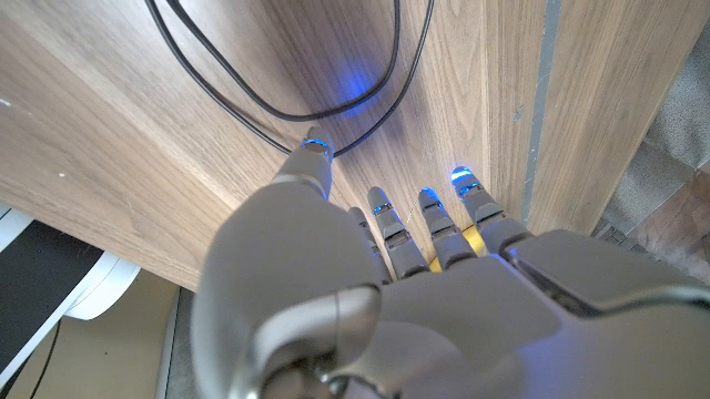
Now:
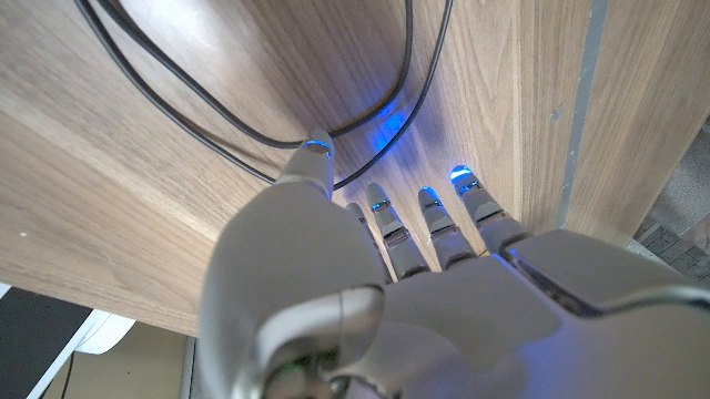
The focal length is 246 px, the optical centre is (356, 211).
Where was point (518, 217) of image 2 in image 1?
hidden
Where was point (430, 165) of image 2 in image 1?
[412, 149]
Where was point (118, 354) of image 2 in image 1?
[95, 334]
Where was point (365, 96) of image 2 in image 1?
[359, 82]
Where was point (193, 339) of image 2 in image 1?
[173, 324]
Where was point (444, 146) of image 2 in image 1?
[423, 133]
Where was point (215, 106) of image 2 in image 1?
[236, 78]
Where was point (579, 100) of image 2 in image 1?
[537, 104]
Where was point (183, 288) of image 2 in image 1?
[189, 242]
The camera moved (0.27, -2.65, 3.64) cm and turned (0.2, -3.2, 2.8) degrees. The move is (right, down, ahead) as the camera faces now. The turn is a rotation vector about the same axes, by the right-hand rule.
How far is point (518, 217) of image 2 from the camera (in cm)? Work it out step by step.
In image 1: hidden, so can't triangulate
Depth ~ 35.9 cm
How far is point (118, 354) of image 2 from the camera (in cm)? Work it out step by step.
In image 1: (95, 334)
Lens distortion: small, but non-square pixels can throw off triangulation
Depth ~ 88.5 cm
